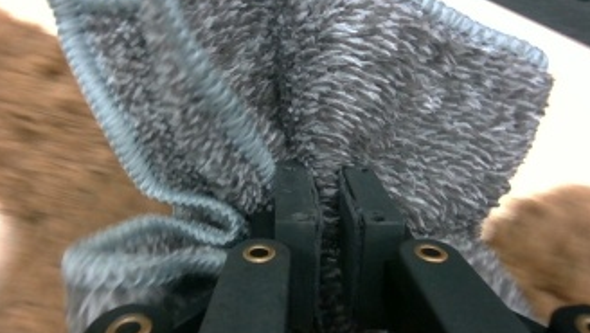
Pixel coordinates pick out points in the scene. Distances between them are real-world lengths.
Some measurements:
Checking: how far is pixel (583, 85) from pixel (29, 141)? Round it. 0.40 m
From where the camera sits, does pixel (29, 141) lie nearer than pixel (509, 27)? yes
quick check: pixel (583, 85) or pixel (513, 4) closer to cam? I'd say pixel (583, 85).
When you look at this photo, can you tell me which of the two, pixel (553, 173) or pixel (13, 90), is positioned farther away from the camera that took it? Pixel (553, 173) is farther.
